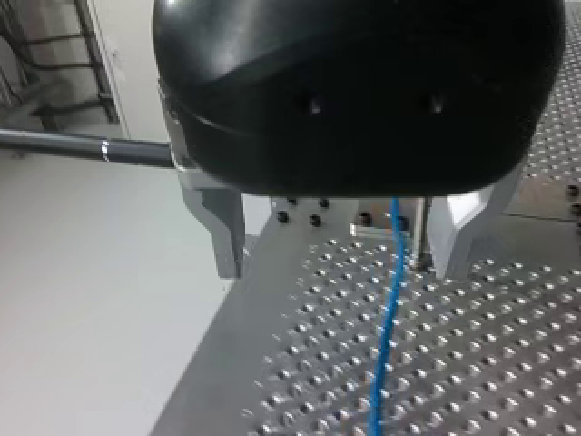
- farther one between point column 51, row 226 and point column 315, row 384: Point column 51, row 226.
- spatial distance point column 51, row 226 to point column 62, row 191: 8.0 inches.
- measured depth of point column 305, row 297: 15.7 inches.
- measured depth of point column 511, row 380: 13.0 inches.
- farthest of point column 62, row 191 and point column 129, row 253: Point column 62, row 191.
